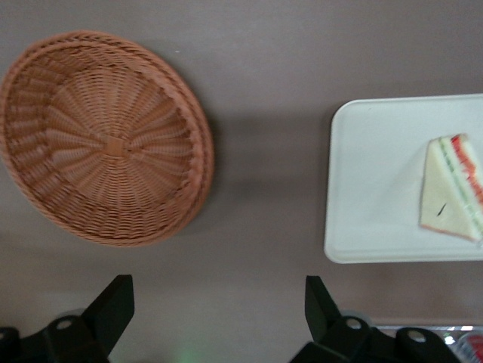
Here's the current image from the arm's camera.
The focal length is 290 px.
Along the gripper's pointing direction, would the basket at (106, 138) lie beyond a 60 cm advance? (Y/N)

N

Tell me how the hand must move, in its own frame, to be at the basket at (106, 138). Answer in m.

Move 0.186 m to the left, 0.076 m up and 0.281 m forward.

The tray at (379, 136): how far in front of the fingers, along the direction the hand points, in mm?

273 mm ahead.

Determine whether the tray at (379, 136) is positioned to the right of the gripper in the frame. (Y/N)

Y

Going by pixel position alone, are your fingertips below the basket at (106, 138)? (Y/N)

Y.

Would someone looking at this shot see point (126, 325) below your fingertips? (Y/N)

Y.

